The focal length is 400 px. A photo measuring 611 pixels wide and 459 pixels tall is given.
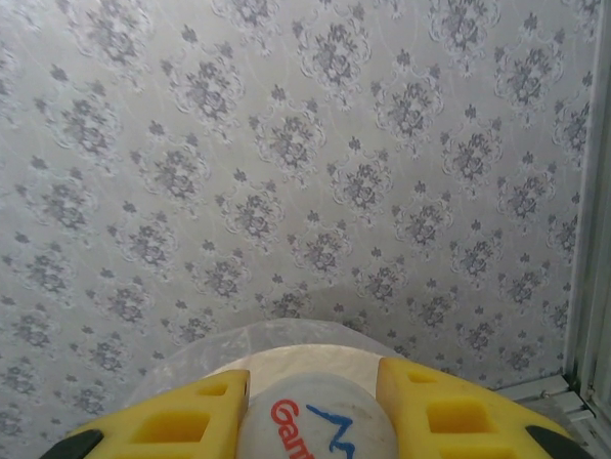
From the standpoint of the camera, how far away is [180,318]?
469 mm

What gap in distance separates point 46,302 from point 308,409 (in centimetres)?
47.1

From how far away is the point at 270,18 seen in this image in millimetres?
333

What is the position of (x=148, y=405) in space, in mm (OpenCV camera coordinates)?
(-28, 32, 71)

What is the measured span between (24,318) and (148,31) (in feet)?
1.136

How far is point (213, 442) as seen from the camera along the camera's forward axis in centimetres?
6.1

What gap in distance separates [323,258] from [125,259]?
0.214m

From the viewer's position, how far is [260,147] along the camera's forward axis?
1.257 ft

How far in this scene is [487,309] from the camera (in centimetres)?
51.0

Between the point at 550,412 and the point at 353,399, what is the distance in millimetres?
592

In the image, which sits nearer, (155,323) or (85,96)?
(85,96)

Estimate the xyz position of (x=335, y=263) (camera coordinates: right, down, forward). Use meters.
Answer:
(0.034, 0.039, 0.454)

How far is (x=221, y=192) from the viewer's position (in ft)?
1.316

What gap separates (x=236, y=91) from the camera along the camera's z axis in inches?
14.08

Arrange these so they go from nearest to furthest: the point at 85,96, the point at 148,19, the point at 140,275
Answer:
the point at 148,19 < the point at 85,96 < the point at 140,275

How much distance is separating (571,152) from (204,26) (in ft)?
1.257

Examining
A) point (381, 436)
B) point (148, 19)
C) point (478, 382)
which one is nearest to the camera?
point (381, 436)

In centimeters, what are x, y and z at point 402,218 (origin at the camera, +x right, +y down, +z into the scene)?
(10.6, -1.2, 43.4)

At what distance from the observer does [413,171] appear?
1.344 ft

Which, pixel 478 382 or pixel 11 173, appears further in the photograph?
pixel 478 382

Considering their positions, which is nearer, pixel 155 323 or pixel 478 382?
pixel 155 323

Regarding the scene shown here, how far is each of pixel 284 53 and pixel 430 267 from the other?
0.285 m

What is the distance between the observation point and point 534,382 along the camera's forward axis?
57.2 cm
